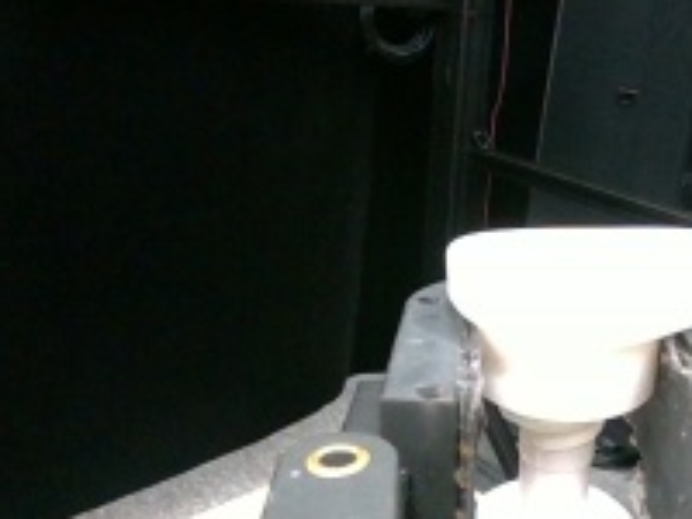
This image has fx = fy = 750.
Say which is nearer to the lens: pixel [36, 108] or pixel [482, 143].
Pixel [36, 108].
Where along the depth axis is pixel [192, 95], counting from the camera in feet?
Somewhere near 4.3 feet.
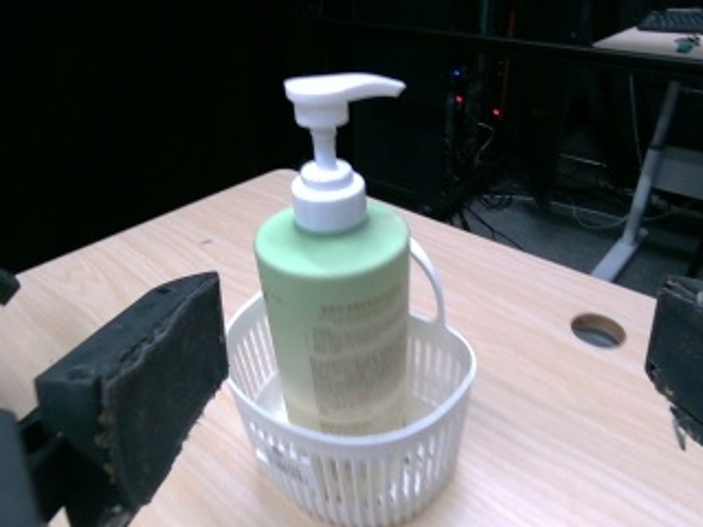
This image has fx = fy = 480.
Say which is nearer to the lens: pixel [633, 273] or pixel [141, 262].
Pixel [141, 262].
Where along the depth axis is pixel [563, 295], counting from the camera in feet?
Somewhere near 1.6 feet.
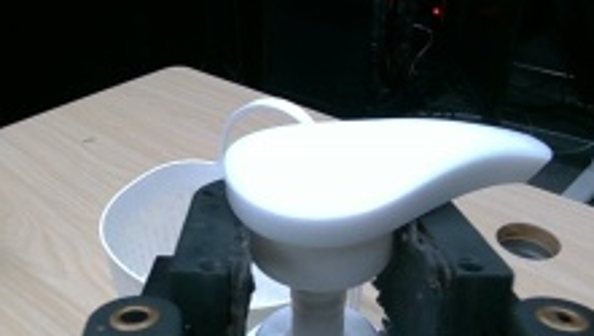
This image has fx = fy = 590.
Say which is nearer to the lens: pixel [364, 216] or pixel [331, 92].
Pixel [364, 216].
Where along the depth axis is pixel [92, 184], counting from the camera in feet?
Somewhere near 1.8 feet.
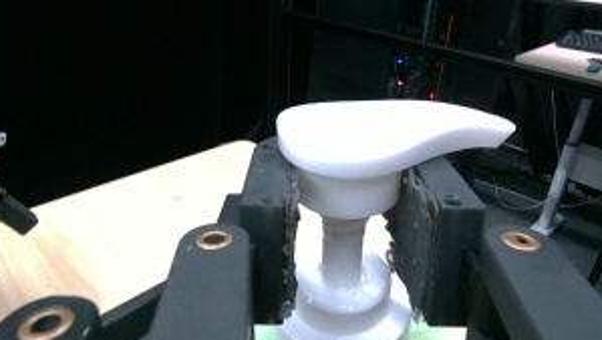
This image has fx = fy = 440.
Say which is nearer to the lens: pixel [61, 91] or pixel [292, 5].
Pixel [61, 91].
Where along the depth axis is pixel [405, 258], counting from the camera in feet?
Somewhere near 0.3 feet.
